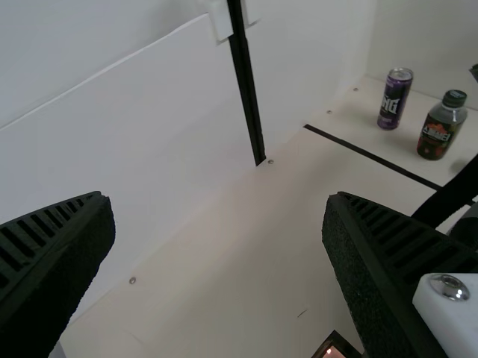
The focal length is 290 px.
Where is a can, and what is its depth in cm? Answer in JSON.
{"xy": [400, 77], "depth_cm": 67.7}
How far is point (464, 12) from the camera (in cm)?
65.7
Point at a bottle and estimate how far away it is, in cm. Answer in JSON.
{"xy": [445, 118], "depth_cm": 60.7}
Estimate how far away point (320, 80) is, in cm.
79.4
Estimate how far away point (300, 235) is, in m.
0.633
